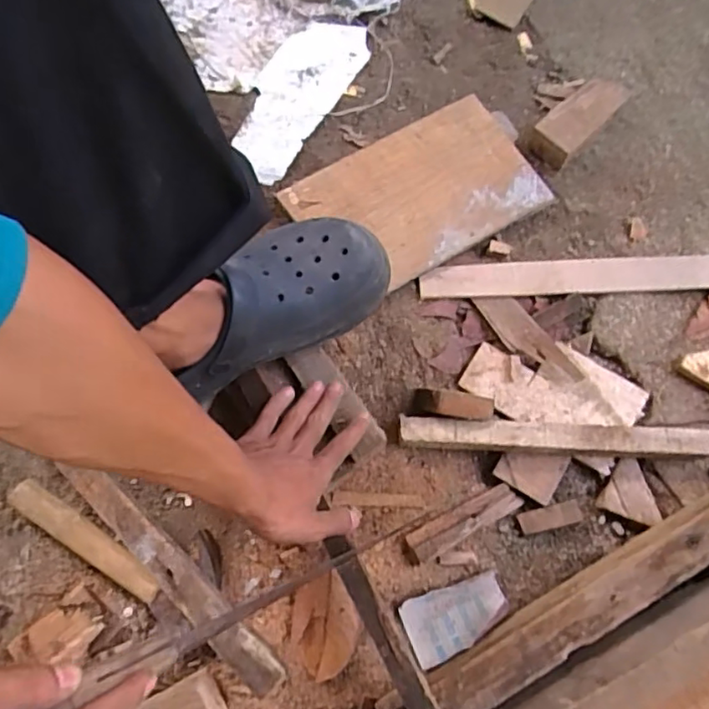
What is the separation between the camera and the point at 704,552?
543 mm

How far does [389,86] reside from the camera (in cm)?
75.8

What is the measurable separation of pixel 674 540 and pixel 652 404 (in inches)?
6.09

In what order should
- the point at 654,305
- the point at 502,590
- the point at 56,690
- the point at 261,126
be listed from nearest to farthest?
the point at 56,690 < the point at 502,590 < the point at 654,305 < the point at 261,126

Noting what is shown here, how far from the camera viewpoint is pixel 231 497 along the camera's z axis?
407 millimetres

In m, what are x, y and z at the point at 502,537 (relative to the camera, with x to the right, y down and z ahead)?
(0.148, 0.183, 0.614)

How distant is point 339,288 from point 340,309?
0.02 m

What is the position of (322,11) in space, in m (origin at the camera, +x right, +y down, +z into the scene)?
(-0.041, -0.437, 0.780)

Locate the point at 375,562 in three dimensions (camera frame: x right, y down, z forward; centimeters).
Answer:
(2.1, 20.0, 59.1)

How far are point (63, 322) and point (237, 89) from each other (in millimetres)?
600

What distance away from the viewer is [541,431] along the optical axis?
606 millimetres

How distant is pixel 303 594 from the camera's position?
57.2 cm

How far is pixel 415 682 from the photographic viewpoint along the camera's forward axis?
478 mm

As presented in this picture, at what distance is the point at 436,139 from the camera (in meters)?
0.73

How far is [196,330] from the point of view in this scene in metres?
0.48

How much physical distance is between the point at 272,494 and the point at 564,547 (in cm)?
33.5

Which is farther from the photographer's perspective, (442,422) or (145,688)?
(442,422)

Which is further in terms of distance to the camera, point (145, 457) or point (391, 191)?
point (391, 191)

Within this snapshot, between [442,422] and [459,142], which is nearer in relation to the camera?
[442,422]

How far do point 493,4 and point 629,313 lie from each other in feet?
1.47

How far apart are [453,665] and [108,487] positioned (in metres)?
0.35

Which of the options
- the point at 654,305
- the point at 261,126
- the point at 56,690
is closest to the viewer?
the point at 56,690

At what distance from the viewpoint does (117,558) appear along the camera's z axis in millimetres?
568
